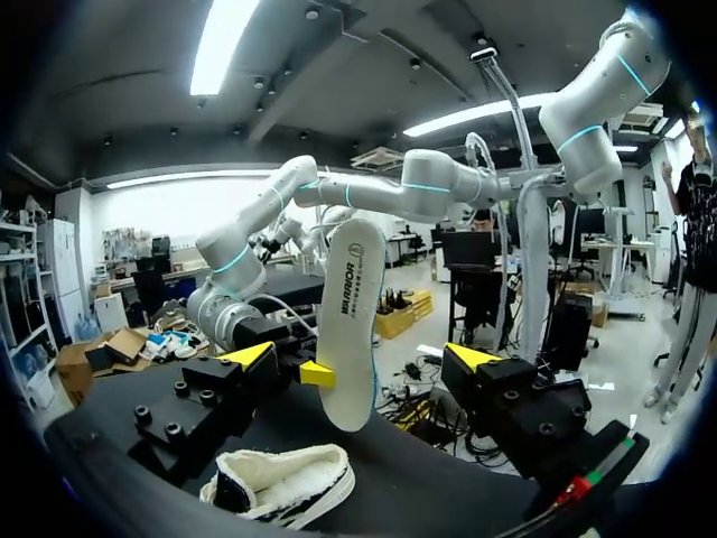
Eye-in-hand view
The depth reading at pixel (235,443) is twenty-six centimetres.
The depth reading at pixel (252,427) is thirty centimetres.
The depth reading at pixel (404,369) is one hundred sixty-seven centimetres.
